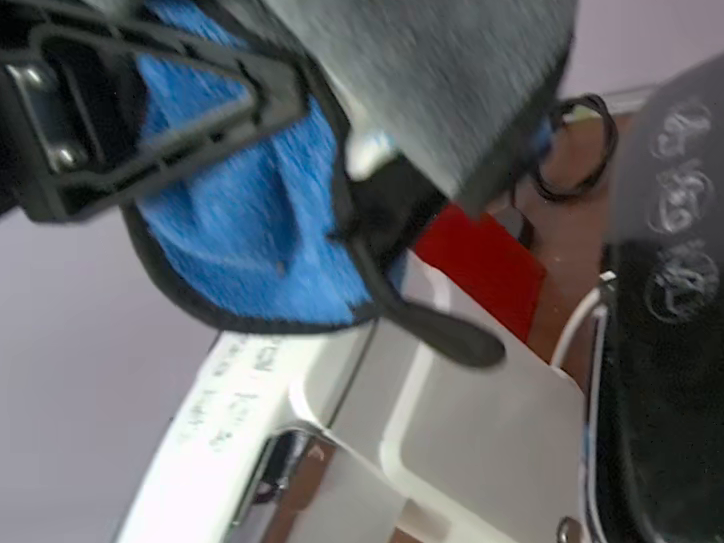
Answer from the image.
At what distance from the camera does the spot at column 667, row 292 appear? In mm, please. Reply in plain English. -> Estimated at 178 mm.
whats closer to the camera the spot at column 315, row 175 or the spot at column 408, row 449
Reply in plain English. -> The spot at column 315, row 175 sits closer.
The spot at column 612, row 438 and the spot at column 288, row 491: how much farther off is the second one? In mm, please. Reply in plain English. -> 113 mm, approximately.
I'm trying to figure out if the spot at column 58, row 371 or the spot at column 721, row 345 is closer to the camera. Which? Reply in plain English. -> The nearer one is the spot at column 721, row 345.
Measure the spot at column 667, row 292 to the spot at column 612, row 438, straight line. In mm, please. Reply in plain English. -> Somewhere around 42 mm.
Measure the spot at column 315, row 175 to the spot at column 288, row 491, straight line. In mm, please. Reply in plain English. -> About 132 mm.
